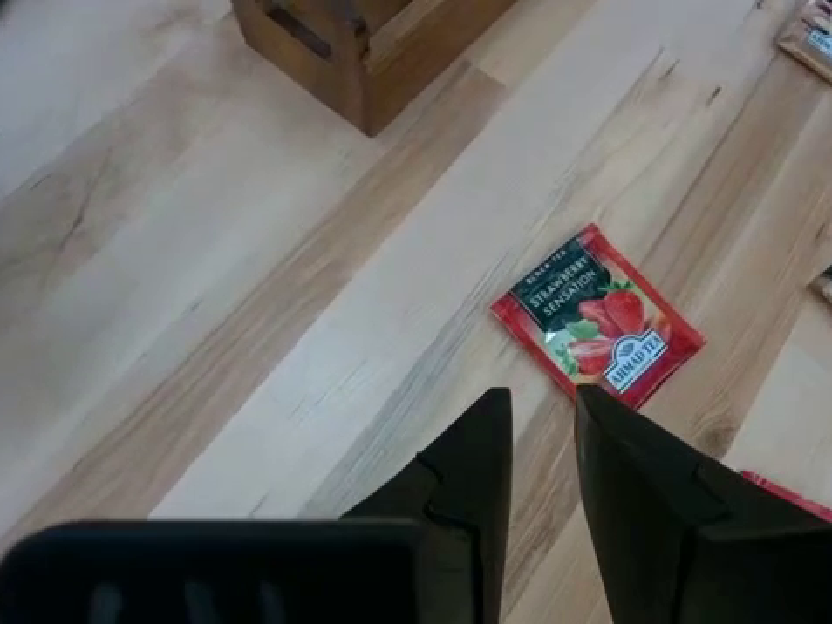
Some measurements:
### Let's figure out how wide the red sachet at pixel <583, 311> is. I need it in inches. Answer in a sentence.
The physical width of the red sachet at pixel <583, 311> comes out to 2.9 inches.

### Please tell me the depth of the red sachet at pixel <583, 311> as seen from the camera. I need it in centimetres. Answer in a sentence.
The camera sees the red sachet at pixel <583, 311> at a depth of 25.0 centimetres.

